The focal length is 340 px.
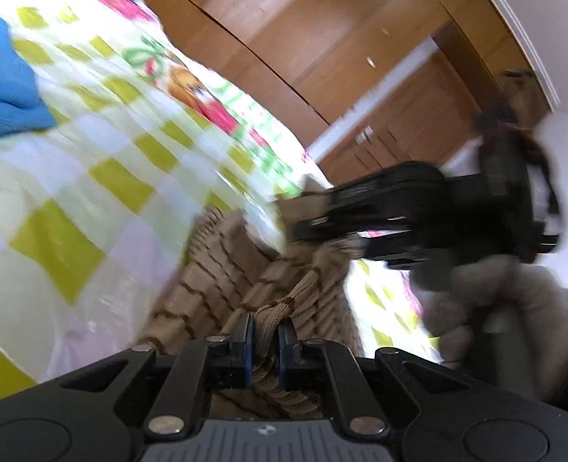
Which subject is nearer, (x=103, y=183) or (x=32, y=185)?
(x=32, y=185)

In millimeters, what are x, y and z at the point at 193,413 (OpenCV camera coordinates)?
(-18, 37, 61)

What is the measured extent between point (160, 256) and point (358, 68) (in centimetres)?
230.3

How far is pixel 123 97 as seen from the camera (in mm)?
417

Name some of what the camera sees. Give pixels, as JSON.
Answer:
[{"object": "grey glove", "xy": [548, 315]}]

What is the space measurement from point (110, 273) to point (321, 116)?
90.62 inches

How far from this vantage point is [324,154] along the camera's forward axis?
295.1 centimetres

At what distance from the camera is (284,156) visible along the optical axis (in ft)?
3.479

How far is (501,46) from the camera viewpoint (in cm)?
205.0

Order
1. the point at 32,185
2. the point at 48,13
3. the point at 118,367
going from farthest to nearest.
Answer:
the point at 48,13 > the point at 32,185 > the point at 118,367

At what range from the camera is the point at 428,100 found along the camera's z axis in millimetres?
2763

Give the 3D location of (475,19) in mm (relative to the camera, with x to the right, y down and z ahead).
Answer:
(1489, -1635, 1956)

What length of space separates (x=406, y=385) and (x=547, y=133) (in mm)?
3221

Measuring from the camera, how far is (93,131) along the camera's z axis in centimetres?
28.7

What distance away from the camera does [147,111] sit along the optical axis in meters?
0.443

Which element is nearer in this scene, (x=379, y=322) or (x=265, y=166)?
(x=379, y=322)

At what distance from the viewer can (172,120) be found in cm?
48.7

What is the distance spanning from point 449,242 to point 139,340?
18.8 centimetres
